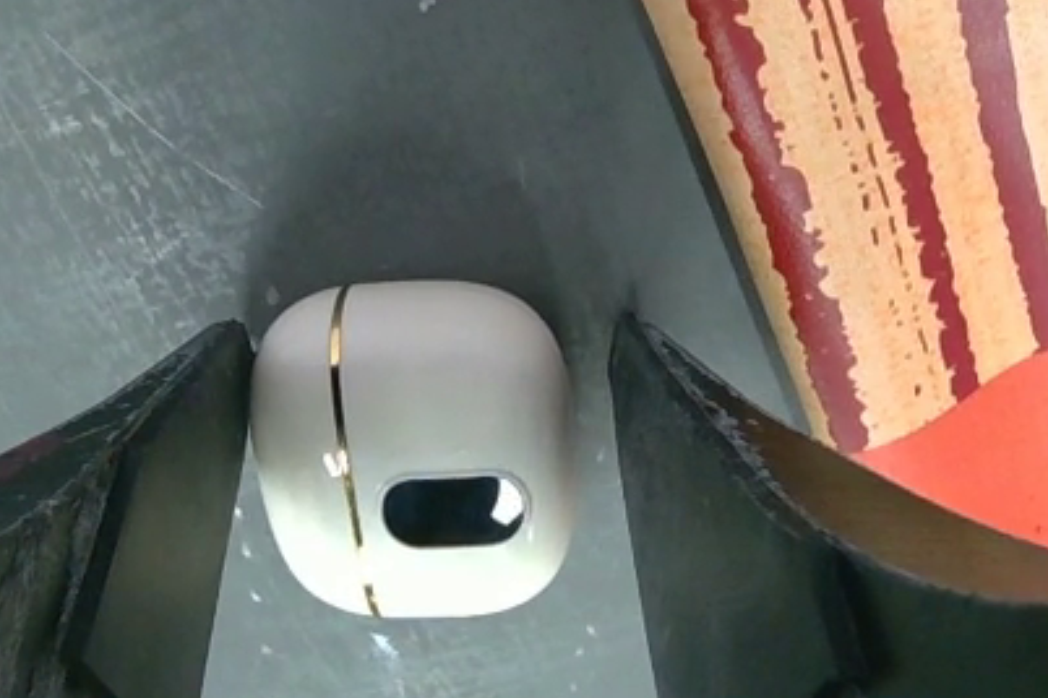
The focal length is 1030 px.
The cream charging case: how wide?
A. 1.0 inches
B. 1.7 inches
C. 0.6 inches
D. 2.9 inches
B.
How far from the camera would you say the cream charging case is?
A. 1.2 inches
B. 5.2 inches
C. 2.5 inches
B.
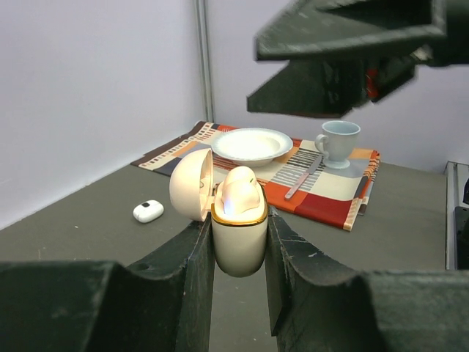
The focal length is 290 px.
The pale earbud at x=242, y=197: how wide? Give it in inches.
0.6 inches.
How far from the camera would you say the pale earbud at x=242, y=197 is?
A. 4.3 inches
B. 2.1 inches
A.
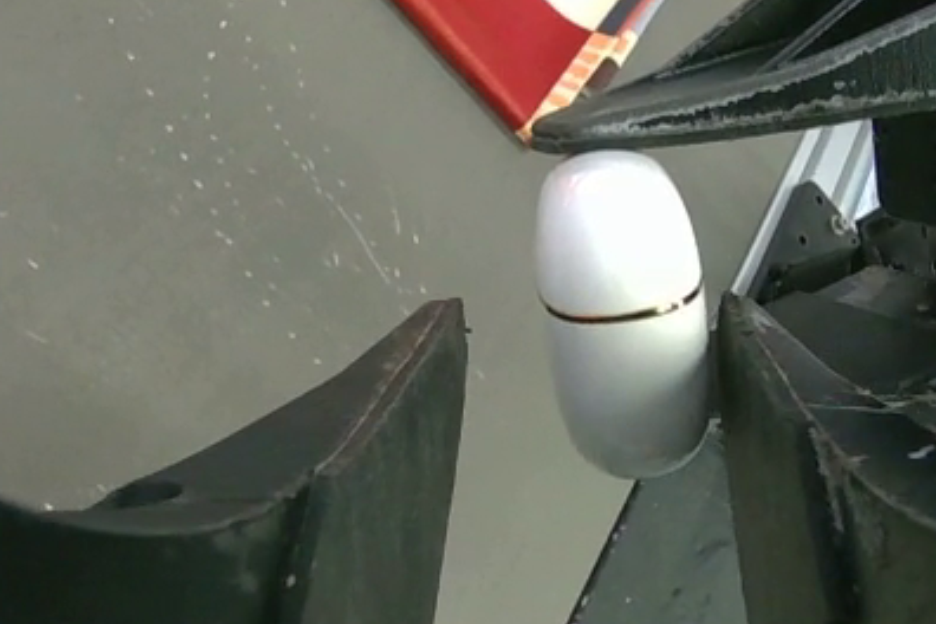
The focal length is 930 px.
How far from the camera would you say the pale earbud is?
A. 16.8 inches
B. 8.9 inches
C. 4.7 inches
C.
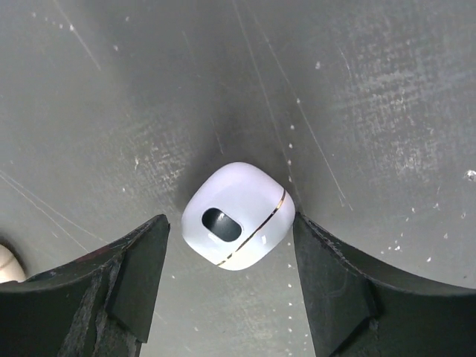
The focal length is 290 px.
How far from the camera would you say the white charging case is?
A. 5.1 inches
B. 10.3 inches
A.
